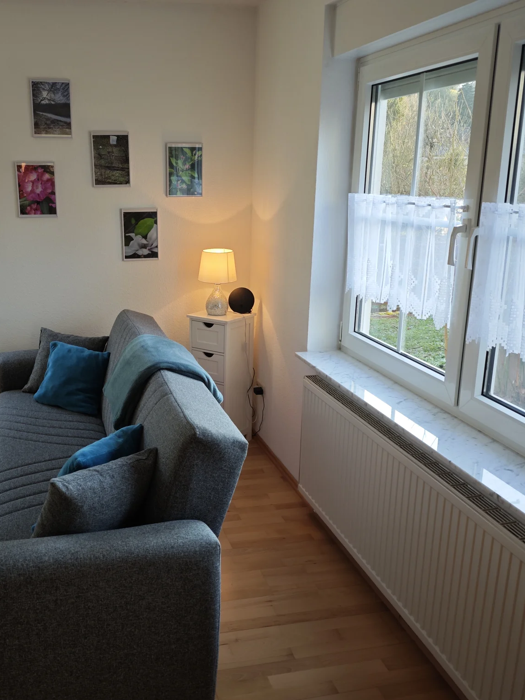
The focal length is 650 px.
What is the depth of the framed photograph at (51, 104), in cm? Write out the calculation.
Endpoints: (50, 79), (52, 137)
Physical size ≈ 32.0 cm
Size in pixels = √((52 - 50)² + (137 - 79)²) = 58 px
Distance from the camera = focal length × physical size / size in pixels = 650 × 32.0 / 58 = 358.6 cm
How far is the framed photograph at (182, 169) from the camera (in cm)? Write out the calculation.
Endpoints: (184, 143), (184, 196)
Physical size ≈ 31.5 cm
Size in pixels = 196 - 143 = 53 px
Distance from the camera = focal length × physical size / size in pixels = 650 × 31.5 / 53 = 386.3 cm
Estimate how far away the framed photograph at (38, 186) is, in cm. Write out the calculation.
Endpoints: (35, 163), (35, 215)
Physical size ≈ 30.1 cm
Size in pixels = 215 - 163 = 52 px
Distance from the camera = focal length × physical size / size in pixels = 650 × 30.1 / 52 = 376.2 cm
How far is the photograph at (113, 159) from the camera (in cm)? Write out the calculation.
Endpoints: (110, 133), (110, 186)
Physical size ≈ 30.4 cm
Size in pixels = 186 - 133 = 53 px
Distance from the camera = focal length × physical size / size in pixels = 650 × 30.4 / 53 = 372.8 cm
